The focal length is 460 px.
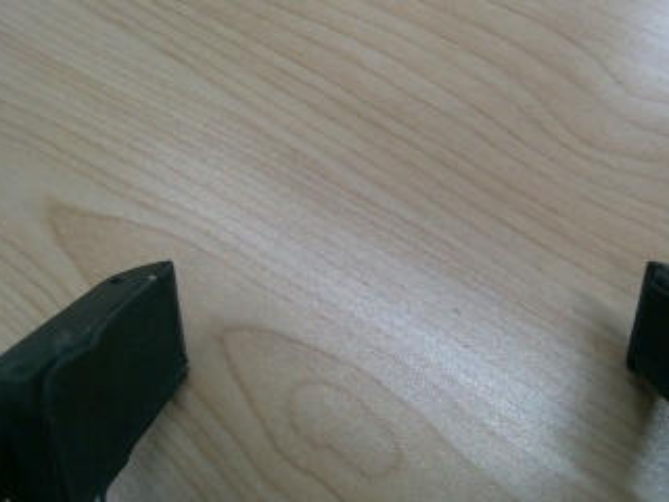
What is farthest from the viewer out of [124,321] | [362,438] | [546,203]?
[546,203]

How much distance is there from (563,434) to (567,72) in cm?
10.1

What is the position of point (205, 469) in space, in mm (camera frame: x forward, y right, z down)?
(89, -25, 42)

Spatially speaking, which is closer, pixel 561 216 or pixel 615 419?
pixel 615 419

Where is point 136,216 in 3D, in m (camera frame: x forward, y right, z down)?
(0.116, -0.049, -0.009)

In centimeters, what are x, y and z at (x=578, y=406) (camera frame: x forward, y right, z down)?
(8.9, 5.0, 3.2)

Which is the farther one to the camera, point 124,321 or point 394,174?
point 394,174

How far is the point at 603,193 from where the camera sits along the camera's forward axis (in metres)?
0.11

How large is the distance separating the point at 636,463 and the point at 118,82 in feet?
0.53

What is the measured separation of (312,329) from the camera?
0.329ft

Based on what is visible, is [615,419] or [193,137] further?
[193,137]

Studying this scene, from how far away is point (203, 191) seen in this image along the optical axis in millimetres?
118

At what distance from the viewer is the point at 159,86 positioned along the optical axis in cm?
13.5

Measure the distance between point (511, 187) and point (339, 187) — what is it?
0.04 metres

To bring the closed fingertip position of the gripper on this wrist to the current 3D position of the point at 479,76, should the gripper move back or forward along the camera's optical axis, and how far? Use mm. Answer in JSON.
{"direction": "forward", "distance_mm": 19}

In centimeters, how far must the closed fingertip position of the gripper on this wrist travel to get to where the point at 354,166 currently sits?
3.1

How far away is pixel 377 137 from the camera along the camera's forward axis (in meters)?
0.12

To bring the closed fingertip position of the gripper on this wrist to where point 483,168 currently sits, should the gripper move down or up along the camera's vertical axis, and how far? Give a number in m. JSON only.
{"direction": "up", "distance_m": 0.028}

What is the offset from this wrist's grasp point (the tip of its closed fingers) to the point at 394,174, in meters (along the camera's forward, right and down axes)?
(0.005, -0.001, -0.026)

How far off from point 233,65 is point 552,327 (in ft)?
0.37

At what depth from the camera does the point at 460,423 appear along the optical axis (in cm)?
8.9

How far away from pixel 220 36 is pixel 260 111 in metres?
0.04

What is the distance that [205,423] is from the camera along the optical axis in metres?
0.09

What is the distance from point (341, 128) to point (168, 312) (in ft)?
0.23

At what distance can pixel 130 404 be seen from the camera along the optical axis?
7.0cm

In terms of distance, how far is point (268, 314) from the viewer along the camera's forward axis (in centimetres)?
10.2

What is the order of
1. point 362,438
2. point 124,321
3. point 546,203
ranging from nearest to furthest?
1. point 124,321
2. point 362,438
3. point 546,203
